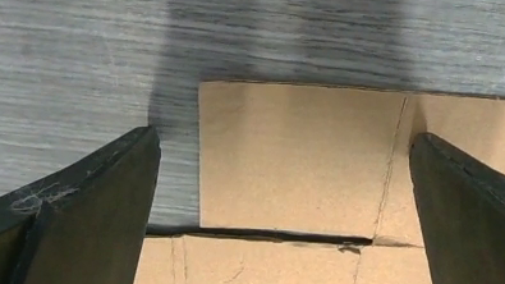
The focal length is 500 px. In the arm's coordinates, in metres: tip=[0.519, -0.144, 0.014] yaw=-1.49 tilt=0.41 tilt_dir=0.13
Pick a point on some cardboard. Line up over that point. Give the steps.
Cardboard: at (304, 159)
Spot straight below the gripper: (279, 131)
Error right in the picture ≈ 0.008 m
Error up in the picture ≈ -0.010 m
Picture right, in the arm's axes = (cos(yaw), sin(yaw)) = (cos(-1.49), sin(-1.49)) = (0.081, -0.997)
Picture up, in the arm's axes = (-sin(yaw), cos(yaw)) = (0.997, 0.081)
Move = error right * picture right + error up * picture up = 0.008 * (0.081, -0.997) + (-0.010) * (0.997, 0.081) = (-0.009, -0.009) m
Target = tip + move = (0.519, -0.144) + (-0.009, -0.009) = (0.510, -0.153) m
Distance to move = sqrt((-0.009)^2 + (-0.009)^2) = 0.013 m
Lined up before the move (within 0.02 m)? 0.013 < 0.02, so yes
